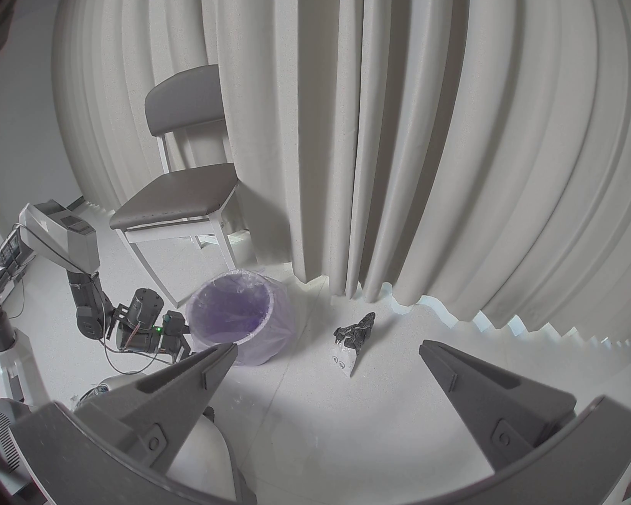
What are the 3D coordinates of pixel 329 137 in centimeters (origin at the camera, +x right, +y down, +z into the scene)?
(3.5, -30.1, 47.5)

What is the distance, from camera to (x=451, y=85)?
0.954ft

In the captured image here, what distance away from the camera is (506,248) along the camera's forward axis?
16.14 inches

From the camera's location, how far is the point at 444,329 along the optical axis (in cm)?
64.2

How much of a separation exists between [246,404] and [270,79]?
0.907 metres

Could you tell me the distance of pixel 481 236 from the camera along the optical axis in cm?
45.6

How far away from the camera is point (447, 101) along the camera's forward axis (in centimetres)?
32.1

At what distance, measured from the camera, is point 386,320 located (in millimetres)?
694

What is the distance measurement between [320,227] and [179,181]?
511mm

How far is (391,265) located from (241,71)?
764 millimetres

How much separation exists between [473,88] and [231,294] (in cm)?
77.8

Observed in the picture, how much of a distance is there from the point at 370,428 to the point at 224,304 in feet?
1.791

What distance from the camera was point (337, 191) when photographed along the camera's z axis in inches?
19.16

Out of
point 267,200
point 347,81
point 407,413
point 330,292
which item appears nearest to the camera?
point 347,81

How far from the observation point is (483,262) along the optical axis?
1.584 feet

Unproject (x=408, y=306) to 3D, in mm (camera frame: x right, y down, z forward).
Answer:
(354, 207, 705)

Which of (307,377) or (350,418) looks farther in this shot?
(307,377)

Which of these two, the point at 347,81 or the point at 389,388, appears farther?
the point at 389,388

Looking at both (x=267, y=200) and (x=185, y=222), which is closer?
(x=185, y=222)

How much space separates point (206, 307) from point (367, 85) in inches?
24.99

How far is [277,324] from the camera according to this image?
47.5 centimetres

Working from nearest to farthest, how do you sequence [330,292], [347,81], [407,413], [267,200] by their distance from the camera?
[347,81]
[407,413]
[267,200]
[330,292]

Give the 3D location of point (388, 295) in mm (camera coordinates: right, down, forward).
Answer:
(297, 177, 775)
